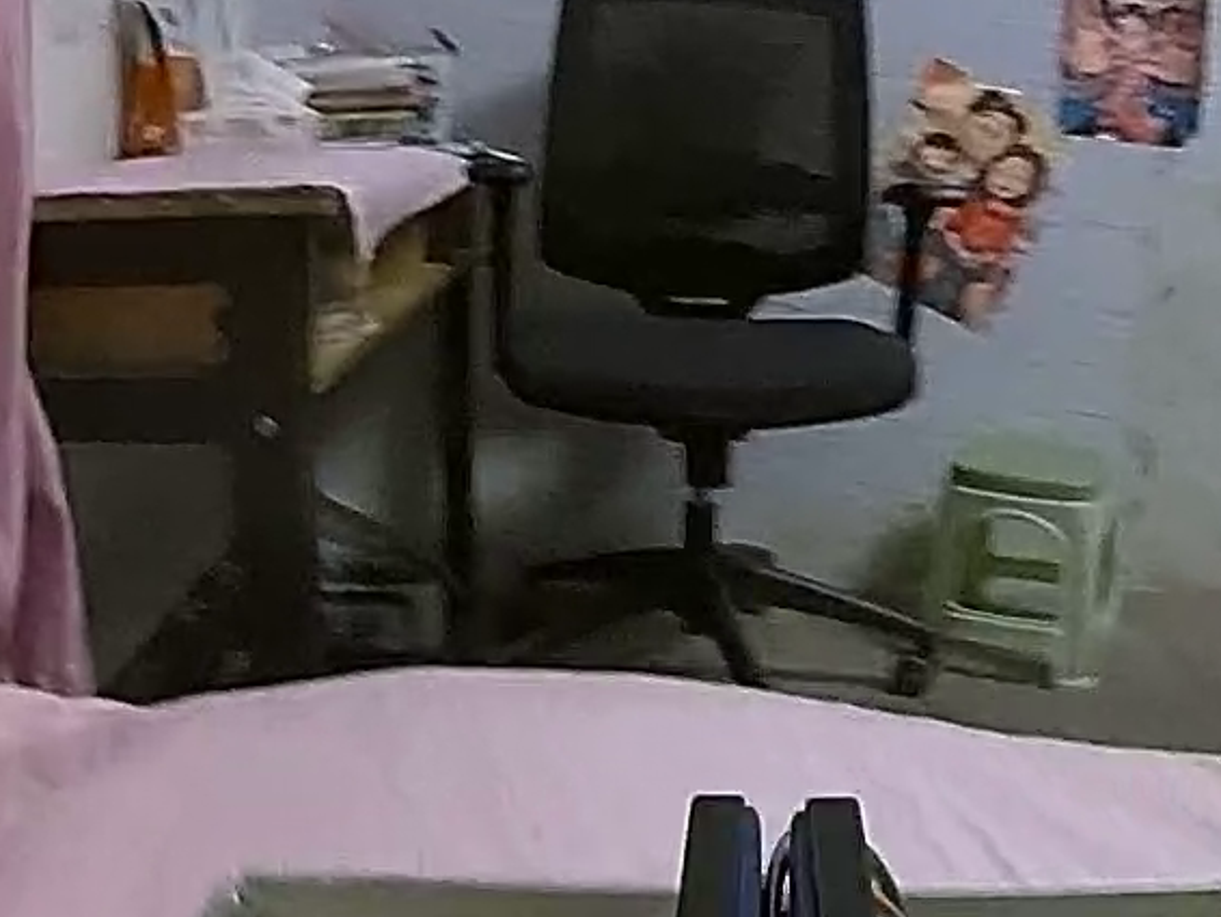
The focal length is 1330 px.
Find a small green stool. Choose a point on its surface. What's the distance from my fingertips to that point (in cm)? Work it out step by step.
Where the fingertips would meet: at (762, 847), depth ~ 13.1 cm
Small green stool: at (1032, 508), depth ~ 186.3 cm
Ahead = object depth - fingertip depth = 186.3 - 13.1 = 173.2 cm
Right of the fingertips ~ 37.8 cm
Down from the fingertips ~ -2.4 cm
Total distance = sqrt(ahead**2 + right**2 + down**2) = sqrt(173.2**2 + 37.8**2 + (-2.4)**2) = 177.3 cm
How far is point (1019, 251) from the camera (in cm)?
204.0
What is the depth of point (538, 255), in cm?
175.9
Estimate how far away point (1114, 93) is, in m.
1.985
